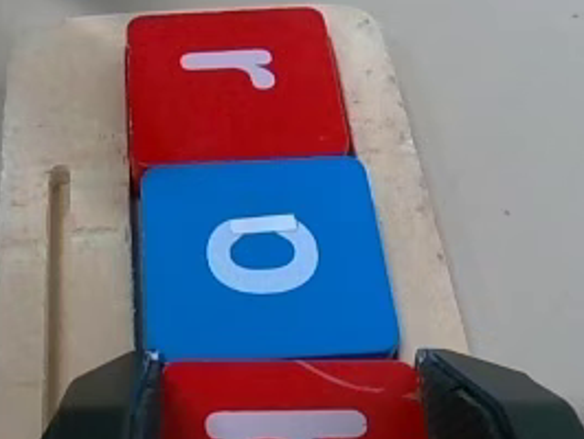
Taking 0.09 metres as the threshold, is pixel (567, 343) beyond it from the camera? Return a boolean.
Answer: True
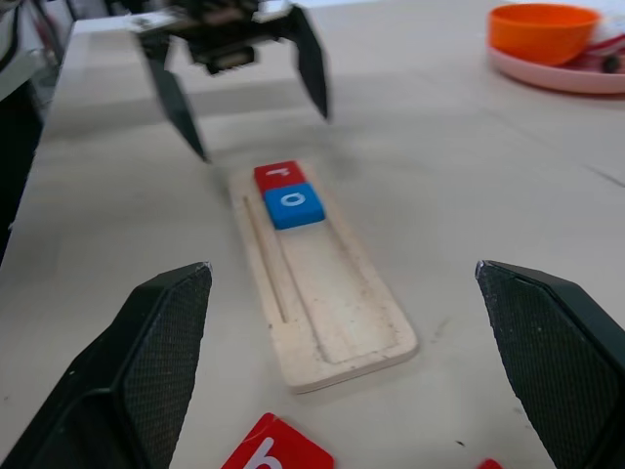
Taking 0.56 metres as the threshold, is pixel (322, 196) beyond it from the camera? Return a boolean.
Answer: False
